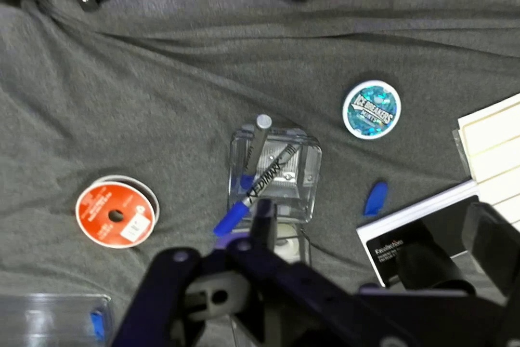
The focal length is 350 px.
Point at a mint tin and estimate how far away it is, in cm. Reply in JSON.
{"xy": [371, 110], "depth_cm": 46.5}
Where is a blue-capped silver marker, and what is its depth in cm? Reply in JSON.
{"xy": [269, 179], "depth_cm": 41.9}
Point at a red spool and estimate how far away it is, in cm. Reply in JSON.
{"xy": [115, 216], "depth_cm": 48.1}
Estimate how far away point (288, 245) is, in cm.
54.4
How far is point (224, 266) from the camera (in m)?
0.112
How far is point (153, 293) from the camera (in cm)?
9.1
